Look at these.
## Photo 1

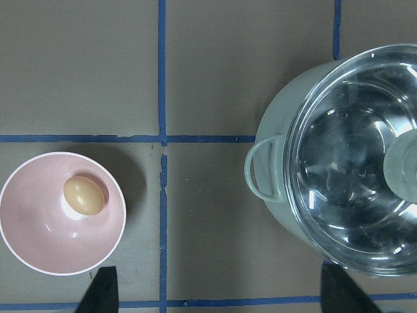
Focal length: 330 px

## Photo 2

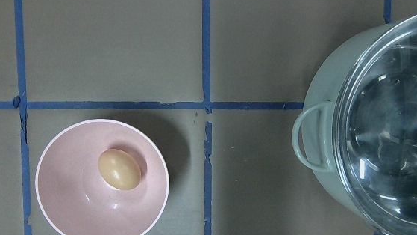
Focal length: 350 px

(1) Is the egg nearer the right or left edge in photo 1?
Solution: left
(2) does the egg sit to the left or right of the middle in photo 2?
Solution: left
